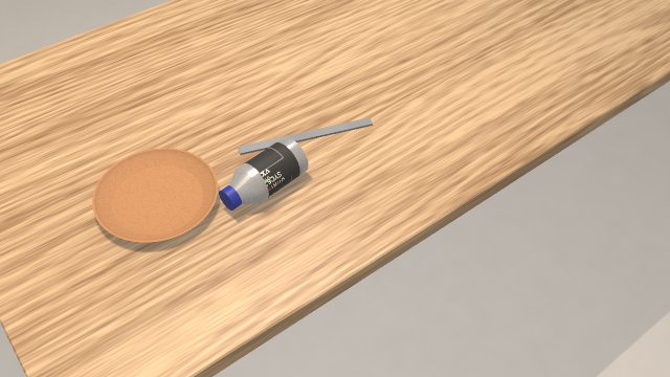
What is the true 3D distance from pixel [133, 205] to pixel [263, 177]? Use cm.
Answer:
17.6cm.
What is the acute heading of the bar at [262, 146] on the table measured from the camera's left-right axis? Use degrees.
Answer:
19 degrees.
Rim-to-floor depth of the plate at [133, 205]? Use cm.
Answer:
1.3cm.
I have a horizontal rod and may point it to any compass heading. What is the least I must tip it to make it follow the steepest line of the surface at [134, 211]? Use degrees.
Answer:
0 degrees.
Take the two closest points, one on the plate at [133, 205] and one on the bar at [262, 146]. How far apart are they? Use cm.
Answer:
5.3cm.
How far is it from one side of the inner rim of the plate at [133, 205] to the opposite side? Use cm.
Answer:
15.4cm.
